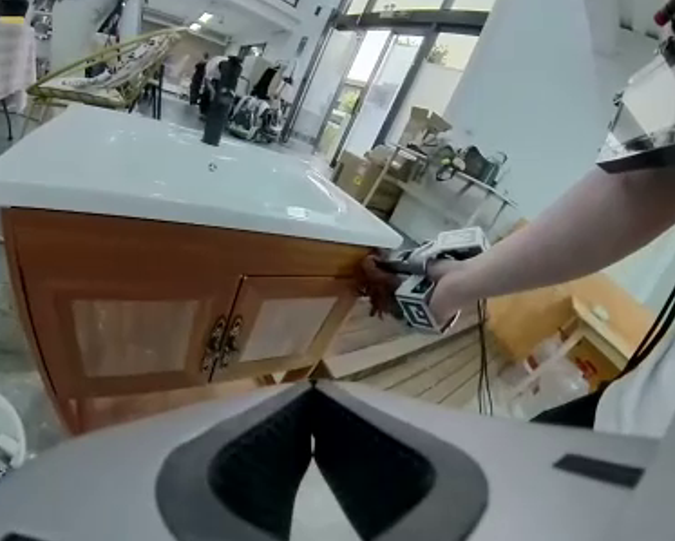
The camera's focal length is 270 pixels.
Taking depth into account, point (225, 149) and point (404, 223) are 2.44 m apart.
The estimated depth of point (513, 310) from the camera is 2.11 m.
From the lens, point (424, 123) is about 2.27 m away.
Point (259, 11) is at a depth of 3.88 m.
